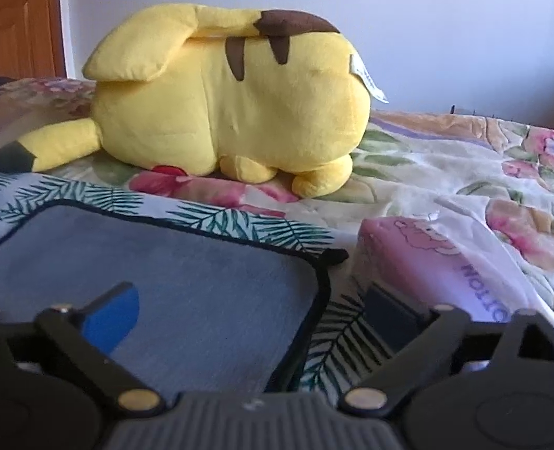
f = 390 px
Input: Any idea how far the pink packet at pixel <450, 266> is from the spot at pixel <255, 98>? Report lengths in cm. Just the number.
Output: 29.3
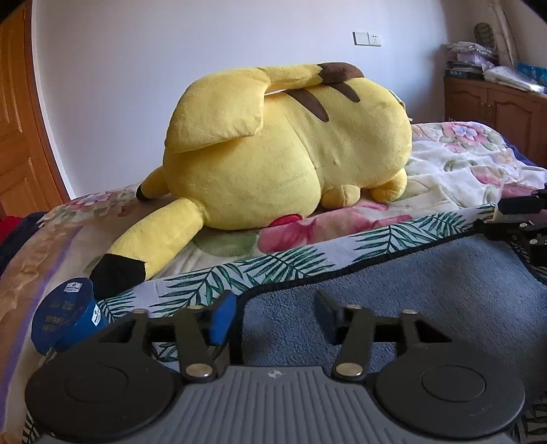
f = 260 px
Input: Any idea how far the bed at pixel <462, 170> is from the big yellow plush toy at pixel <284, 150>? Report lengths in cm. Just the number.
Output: 38.4
